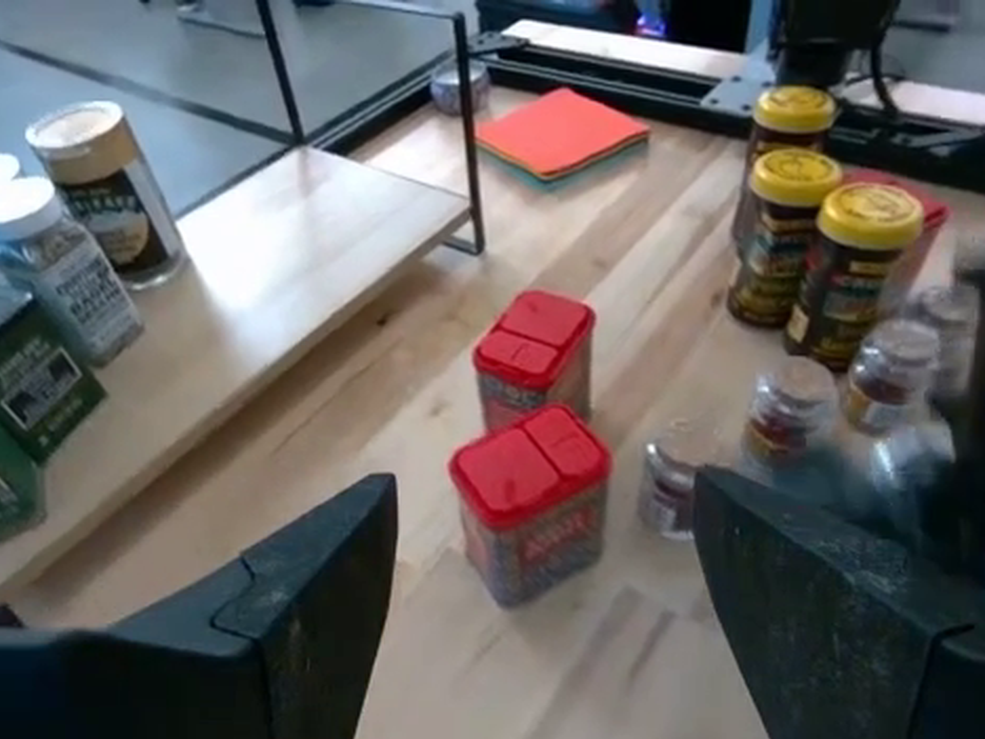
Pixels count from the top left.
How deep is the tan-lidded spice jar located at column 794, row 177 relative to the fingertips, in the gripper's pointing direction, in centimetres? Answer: 30.8 centimetres.
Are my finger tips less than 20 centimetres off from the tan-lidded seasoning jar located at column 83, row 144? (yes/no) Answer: No.
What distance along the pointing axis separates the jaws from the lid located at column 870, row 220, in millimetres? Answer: 265 millimetres.
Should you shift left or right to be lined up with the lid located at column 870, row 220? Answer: Right.
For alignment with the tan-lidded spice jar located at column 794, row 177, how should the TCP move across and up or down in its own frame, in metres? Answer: Right 0.172 metres, up 0.034 metres.
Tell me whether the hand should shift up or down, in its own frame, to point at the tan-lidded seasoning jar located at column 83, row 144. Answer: Up.
